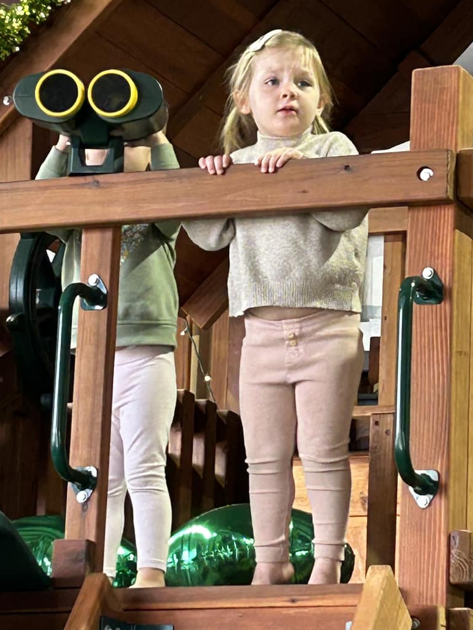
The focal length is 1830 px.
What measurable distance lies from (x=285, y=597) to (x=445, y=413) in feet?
1.50

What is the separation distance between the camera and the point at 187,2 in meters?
5.44

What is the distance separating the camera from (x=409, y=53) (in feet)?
20.1

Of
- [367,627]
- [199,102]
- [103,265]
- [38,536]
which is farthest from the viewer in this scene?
[199,102]

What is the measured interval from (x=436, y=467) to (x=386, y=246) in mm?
1966

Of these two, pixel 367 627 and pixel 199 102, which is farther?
pixel 199 102

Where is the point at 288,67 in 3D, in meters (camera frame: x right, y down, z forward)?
(0.12, -0.56, 4.19)

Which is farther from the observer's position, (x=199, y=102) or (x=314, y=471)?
(x=199, y=102)

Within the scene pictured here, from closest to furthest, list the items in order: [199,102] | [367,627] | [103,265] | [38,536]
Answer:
[367,627], [103,265], [38,536], [199,102]

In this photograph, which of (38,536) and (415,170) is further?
(38,536)

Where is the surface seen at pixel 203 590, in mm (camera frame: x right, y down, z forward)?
(-63, 526, 3485)

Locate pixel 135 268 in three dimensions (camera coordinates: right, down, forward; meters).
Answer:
(-0.25, -0.11, 4.42)

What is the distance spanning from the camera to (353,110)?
617 centimetres

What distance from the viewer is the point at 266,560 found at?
3.89 m

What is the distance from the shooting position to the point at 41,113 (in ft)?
12.5

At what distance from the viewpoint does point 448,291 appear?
336cm

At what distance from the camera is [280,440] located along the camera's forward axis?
3.97 m

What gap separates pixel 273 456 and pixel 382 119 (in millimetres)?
2448

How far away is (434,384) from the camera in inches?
132

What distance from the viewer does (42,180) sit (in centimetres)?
374

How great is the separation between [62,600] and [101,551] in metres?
0.14

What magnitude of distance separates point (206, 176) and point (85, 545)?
0.76 m

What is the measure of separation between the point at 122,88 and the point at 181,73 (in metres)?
1.81
